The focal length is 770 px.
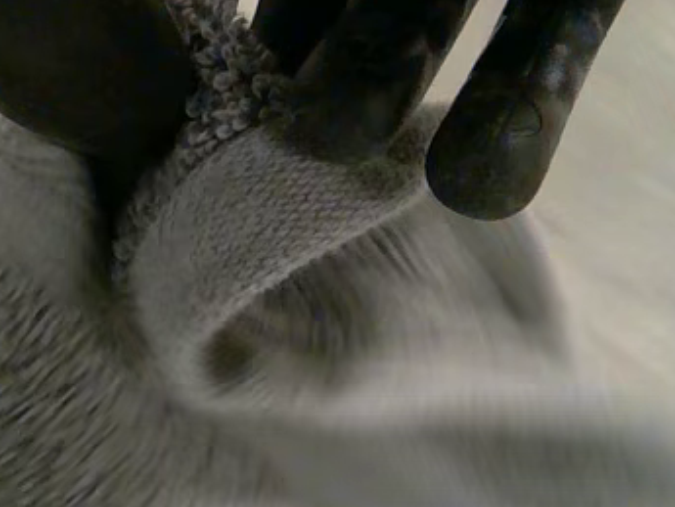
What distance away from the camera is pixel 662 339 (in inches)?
21.85

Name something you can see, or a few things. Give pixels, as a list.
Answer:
- grey towel [18, 504]

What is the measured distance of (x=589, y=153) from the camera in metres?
0.570

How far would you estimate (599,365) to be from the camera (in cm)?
56.9

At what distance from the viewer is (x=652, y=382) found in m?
0.557

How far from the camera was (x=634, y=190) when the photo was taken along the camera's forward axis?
560mm
